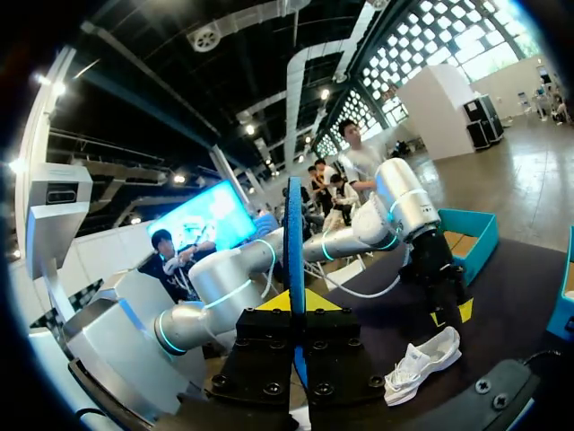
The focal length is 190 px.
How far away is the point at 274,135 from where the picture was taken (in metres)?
7.08

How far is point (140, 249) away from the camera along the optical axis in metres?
2.37

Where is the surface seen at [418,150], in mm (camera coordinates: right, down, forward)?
(4287, -2539, 5512)

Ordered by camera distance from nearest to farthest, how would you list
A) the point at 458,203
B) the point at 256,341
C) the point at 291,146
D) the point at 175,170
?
the point at 256,341 < the point at 458,203 < the point at 175,170 < the point at 291,146

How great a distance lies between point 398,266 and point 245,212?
1.54 meters

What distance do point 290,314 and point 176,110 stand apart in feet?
17.09

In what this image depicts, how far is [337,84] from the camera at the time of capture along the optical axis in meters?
5.69

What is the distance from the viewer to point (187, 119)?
12.743 ft

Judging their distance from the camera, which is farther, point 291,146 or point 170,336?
point 291,146

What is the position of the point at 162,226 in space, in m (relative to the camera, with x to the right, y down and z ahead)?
(-1.380, 0.060, 1.543)

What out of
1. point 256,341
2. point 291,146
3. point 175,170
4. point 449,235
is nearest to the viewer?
point 256,341

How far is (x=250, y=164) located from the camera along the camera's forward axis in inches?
278.85

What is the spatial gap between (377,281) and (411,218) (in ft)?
2.11

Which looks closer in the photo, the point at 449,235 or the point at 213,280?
the point at 213,280

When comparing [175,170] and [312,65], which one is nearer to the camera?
[312,65]

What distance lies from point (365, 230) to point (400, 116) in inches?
274.32

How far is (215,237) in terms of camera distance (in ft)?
5.80

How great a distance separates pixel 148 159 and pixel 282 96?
444.2 cm

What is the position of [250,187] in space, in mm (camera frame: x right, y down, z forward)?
(-1906, -1303, 7109)

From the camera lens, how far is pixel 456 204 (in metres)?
2.24

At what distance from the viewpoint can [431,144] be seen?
4.46 m

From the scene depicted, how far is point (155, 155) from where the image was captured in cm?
387.6

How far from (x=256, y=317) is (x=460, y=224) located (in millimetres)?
1003
